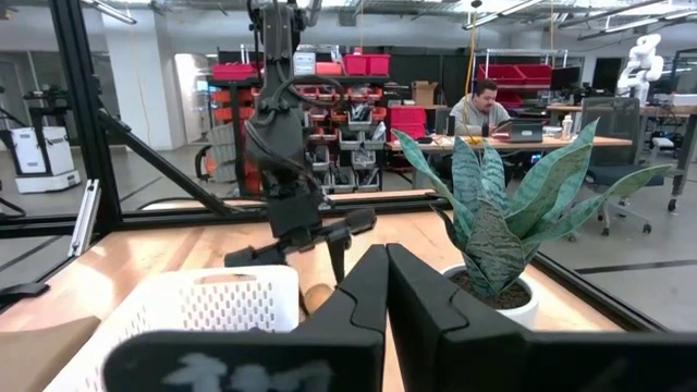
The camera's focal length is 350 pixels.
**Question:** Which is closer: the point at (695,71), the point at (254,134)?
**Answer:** point at (254,134)

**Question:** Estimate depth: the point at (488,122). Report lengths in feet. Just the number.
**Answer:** 8.4

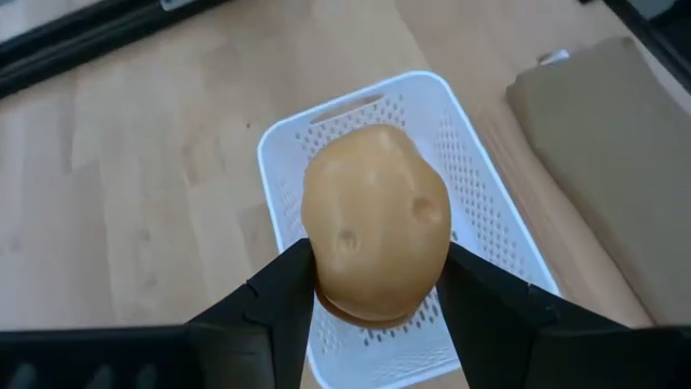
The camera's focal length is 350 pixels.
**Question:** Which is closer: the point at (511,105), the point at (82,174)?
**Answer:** point at (511,105)

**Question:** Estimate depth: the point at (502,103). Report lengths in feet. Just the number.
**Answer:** 1.1

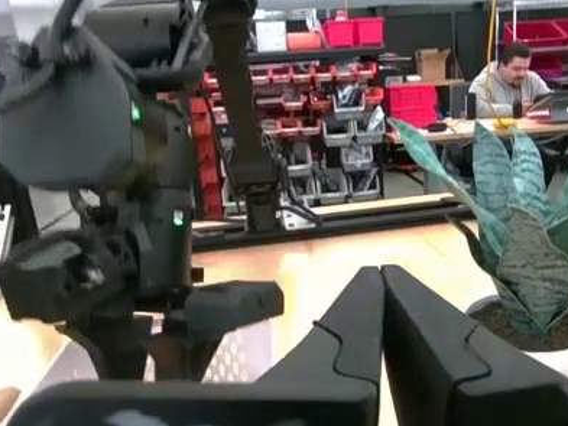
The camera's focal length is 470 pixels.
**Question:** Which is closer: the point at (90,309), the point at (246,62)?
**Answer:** point at (90,309)

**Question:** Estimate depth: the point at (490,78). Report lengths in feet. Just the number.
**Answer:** 8.1

